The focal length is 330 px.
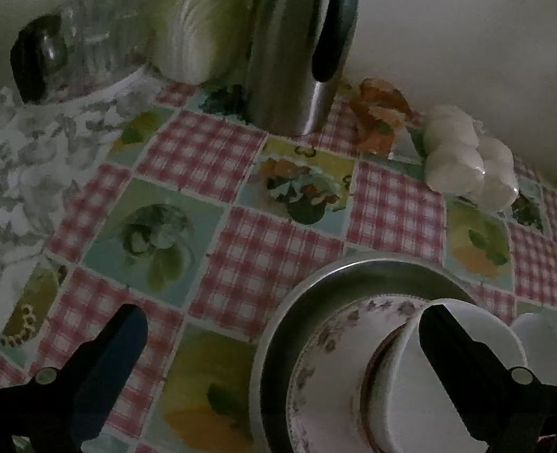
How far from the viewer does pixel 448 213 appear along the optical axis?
1.247 feet

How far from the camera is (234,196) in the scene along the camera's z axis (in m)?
0.34

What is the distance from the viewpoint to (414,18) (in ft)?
1.30

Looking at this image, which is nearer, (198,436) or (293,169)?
(198,436)

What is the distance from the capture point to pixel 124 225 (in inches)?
12.07

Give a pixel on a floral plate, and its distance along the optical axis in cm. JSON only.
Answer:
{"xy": [325, 406], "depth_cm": 21.6}

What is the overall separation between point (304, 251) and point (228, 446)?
0.656 ft

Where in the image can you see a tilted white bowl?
(420,422)

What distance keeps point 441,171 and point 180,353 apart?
354mm

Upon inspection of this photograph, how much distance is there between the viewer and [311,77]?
341mm

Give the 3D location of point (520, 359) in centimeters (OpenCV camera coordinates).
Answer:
(16.1, 9.1, 15.8)

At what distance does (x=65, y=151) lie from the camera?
34.2 centimetres

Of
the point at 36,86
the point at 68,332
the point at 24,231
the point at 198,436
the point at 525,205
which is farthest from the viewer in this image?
the point at 525,205

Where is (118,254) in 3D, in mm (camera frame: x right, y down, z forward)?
(-157, 29, 290)

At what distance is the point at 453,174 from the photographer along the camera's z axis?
0.36 meters

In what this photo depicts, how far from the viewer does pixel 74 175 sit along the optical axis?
0.33 meters

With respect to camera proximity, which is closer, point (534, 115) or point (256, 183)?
point (256, 183)

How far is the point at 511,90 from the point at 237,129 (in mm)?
480

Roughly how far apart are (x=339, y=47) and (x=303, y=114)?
130 millimetres

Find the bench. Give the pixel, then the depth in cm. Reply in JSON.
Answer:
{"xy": [272, 259], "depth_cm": 31.5}
